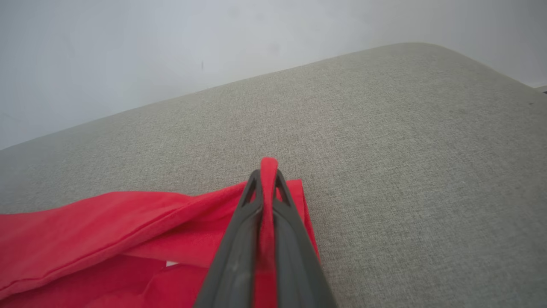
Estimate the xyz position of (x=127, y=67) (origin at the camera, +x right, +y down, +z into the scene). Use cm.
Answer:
(-33.2, -19.4, 47.1)

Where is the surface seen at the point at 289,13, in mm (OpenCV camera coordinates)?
(34, -289, 431)

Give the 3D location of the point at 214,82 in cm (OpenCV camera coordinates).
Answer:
(-14.2, -17.0, 51.2)

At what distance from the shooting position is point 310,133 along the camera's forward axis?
20.3 cm

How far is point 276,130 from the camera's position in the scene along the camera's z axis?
8.51 inches

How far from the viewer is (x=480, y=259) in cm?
10.9

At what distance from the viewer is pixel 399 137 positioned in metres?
0.180

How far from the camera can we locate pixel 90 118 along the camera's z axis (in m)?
0.540

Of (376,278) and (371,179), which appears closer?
(376,278)

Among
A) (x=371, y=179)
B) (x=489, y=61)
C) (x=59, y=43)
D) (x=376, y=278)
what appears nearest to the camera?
(x=376, y=278)

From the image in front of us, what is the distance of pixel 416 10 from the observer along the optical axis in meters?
0.435

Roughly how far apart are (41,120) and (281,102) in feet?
2.243

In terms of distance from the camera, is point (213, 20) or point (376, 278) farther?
point (213, 20)

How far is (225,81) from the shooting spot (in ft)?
1.679

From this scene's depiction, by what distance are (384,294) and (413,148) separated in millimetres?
114

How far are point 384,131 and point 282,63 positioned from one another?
37.1cm

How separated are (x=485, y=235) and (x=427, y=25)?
0.523 m

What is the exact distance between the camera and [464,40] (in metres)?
0.473

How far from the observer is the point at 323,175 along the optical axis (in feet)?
0.545

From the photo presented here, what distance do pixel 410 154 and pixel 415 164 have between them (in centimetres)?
1.1

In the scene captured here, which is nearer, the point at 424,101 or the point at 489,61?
the point at 424,101

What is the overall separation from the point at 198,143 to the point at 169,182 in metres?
0.053

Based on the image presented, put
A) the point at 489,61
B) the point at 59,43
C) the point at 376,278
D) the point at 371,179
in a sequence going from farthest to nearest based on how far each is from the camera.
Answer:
the point at 489,61
the point at 59,43
the point at 371,179
the point at 376,278
